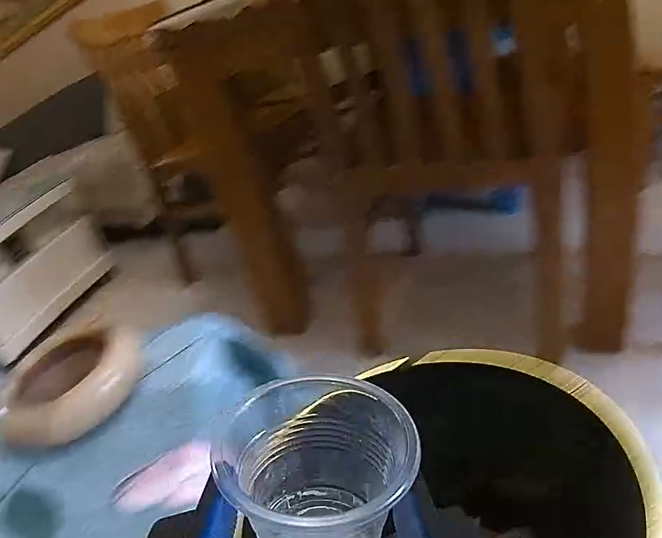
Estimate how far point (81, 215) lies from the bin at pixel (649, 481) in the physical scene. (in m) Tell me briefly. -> Looks like 1.93 m.
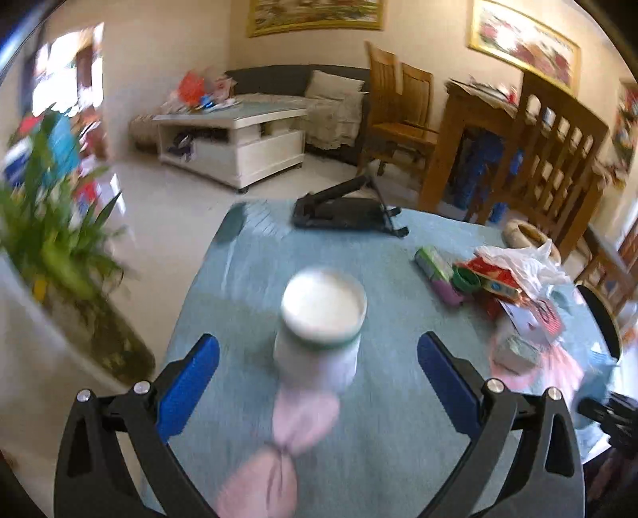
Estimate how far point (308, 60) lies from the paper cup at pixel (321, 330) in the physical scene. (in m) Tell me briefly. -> Looks like 3.10 m.
